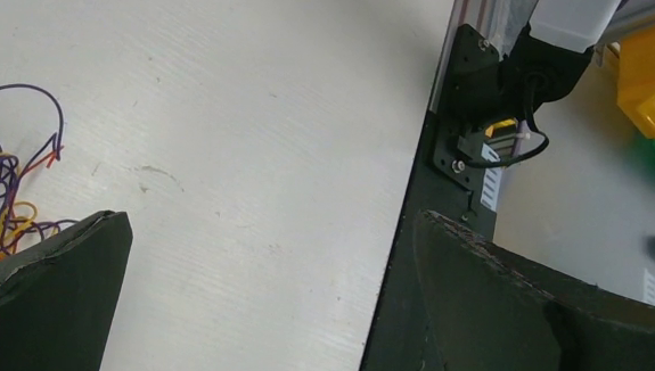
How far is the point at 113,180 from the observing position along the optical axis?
332 mm

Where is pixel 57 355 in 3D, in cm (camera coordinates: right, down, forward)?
(-5.6, 3.5, 9.8)

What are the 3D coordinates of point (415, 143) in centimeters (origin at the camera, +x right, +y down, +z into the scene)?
(8.8, -4.3, 52.1)

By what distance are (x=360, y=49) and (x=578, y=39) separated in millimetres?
189

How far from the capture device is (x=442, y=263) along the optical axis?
0.128 metres

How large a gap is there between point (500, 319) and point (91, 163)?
11.89 inches

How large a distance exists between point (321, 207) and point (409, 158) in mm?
125

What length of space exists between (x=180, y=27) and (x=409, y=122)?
253mm

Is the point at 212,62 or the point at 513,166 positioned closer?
the point at 212,62

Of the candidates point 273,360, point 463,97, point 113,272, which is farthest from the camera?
point 463,97

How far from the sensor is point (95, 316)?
11.9 cm

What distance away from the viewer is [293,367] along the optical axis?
397 mm

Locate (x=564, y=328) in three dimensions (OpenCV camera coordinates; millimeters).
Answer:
(34, 21, 77)

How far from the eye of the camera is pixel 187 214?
1.186 ft

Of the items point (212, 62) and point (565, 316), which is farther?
point (212, 62)

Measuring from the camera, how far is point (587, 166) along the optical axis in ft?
2.390

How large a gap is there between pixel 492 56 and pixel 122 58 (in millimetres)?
446

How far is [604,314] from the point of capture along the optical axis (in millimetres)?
77

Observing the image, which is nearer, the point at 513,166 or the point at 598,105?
the point at 513,166

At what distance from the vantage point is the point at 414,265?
493 millimetres

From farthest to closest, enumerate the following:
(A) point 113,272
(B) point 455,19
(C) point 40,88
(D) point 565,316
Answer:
(B) point 455,19, (C) point 40,88, (A) point 113,272, (D) point 565,316

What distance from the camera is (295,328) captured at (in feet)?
1.321

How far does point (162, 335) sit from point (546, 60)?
0.399m
